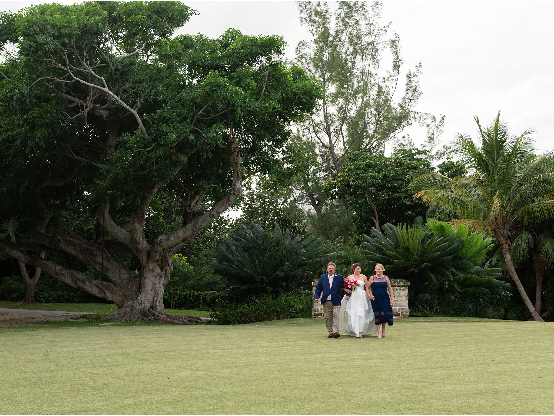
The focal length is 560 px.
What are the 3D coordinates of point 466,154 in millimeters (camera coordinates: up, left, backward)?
(2094, -7451, -22111)

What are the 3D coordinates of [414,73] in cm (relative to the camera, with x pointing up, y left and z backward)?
(955, -975, -3991)

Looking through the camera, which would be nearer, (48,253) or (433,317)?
(433,317)

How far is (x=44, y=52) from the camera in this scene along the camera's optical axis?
50.1 ft

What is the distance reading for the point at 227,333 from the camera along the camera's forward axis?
513 inches

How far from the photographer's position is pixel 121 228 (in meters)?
20.3

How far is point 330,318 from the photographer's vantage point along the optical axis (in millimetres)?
11469

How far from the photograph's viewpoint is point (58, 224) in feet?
73.6

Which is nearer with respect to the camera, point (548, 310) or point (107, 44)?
point (107, 44)

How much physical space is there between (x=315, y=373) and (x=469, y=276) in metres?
13.5

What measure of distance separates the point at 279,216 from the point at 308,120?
700cm

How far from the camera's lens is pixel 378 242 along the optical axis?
19.0 meters

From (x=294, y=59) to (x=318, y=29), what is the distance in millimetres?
2707

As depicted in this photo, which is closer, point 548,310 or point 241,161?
point 241,161

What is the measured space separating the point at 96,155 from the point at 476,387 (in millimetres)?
17818

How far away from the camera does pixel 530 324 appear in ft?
48.3

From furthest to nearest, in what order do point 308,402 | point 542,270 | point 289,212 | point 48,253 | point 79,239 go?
point 289,212, point 48,253, point 542,270, point 79,239, point 308,402

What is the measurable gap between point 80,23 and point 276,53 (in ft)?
20.1

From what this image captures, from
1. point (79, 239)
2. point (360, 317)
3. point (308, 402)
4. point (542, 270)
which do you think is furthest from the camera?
point (542, 270)

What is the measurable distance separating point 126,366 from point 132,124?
518 inches

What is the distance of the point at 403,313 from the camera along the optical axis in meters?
17.3

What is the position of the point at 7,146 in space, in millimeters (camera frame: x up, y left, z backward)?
(1952, 8500, -17732)

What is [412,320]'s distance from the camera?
16.5 m
